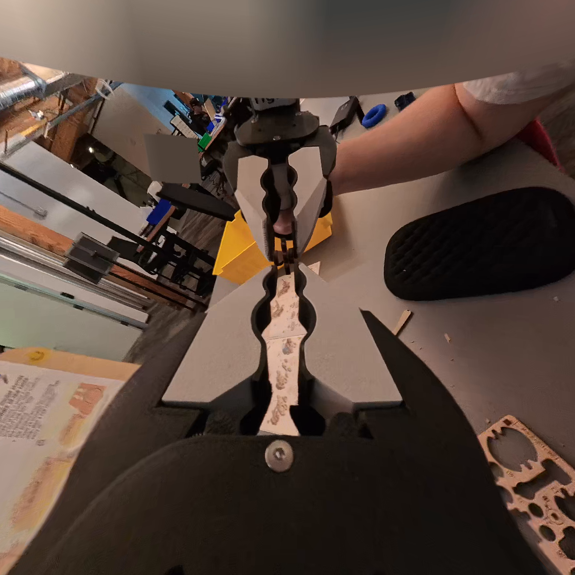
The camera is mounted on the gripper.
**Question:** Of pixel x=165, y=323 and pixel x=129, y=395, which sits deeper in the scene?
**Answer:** pixel x=165, y=323

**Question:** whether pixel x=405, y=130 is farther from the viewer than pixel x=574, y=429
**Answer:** Yes.

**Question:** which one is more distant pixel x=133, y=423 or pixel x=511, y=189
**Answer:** pixel x=511, y=189

